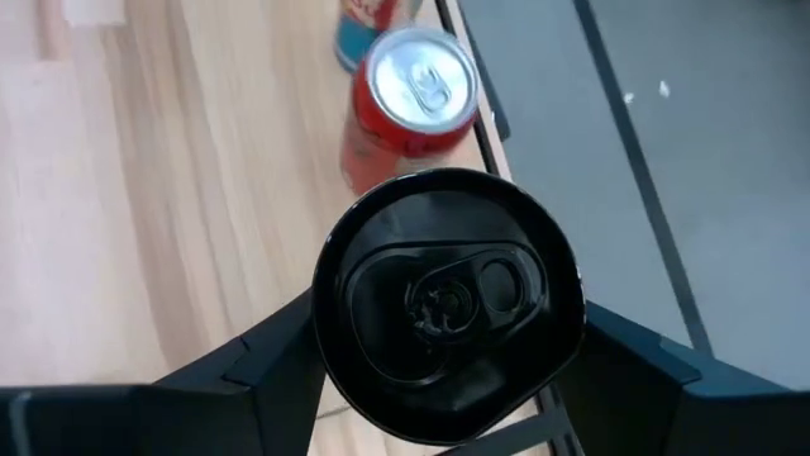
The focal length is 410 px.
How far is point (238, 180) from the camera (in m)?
0.29
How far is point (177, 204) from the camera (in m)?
0.32
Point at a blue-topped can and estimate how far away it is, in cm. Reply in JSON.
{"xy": [367, 23], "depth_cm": 25.4}
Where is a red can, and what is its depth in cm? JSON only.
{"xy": [414, 84], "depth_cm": 19.2}
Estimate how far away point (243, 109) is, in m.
0.30
